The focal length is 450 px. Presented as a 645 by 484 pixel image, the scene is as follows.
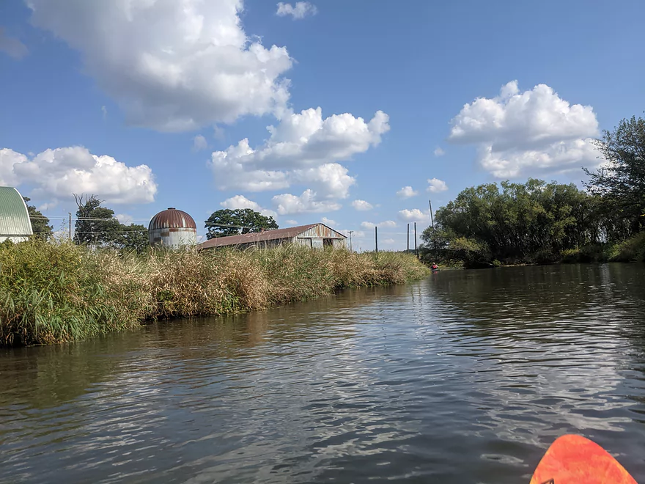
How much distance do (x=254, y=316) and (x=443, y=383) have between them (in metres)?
10.1

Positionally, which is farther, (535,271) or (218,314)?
(535,271)

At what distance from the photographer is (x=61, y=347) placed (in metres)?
10.4

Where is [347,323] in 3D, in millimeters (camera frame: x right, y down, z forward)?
(675, 2227, 12422)

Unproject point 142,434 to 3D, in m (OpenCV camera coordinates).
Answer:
(-1.87, 2.00, 4.70)

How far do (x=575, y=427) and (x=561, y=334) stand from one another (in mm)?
5223

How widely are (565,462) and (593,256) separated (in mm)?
53730

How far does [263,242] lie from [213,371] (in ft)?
70.9

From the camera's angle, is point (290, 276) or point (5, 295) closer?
point (5, 295)

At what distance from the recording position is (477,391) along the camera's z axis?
548cm

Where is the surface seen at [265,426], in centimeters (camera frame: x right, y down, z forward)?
(-60, 194, 474)

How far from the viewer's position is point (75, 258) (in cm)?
1177

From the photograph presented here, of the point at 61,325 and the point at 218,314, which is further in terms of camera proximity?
the point at 218,314

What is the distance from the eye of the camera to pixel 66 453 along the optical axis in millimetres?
4281

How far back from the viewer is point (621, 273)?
26141mm

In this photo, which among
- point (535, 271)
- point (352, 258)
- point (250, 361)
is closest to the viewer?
point (250, 361)

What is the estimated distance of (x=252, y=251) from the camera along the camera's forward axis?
19719 millimetres

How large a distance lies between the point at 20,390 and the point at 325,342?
5311mm

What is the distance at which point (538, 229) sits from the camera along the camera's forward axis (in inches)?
2234

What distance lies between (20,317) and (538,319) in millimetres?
12293

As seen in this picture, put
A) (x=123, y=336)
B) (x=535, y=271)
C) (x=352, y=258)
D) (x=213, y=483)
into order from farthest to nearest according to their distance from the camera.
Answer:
(x=535, y=271) > (x=352, y=258) > (x=123, y=336) > (x=213, y=483)

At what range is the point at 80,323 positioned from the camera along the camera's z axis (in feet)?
37.3

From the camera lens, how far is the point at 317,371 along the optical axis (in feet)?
22.9
